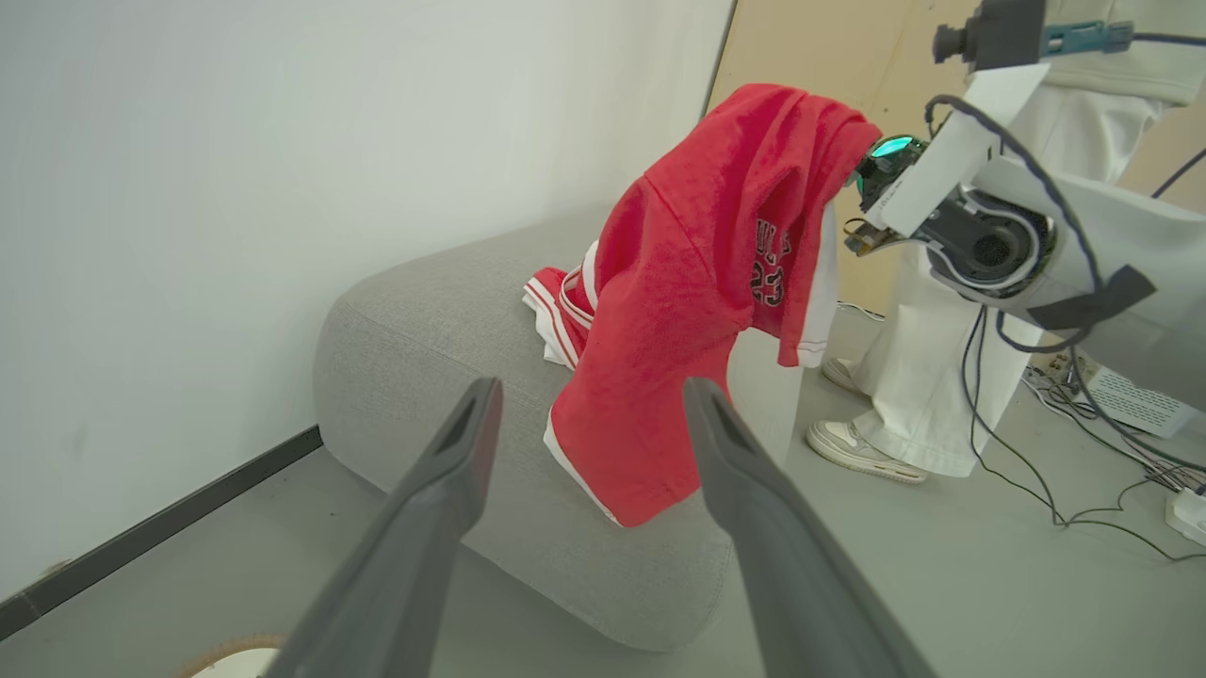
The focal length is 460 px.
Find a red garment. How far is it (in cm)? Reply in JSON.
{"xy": [697, 271], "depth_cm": 26.4}
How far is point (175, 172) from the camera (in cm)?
41.8
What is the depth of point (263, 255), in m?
0.529
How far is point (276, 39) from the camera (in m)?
0.446
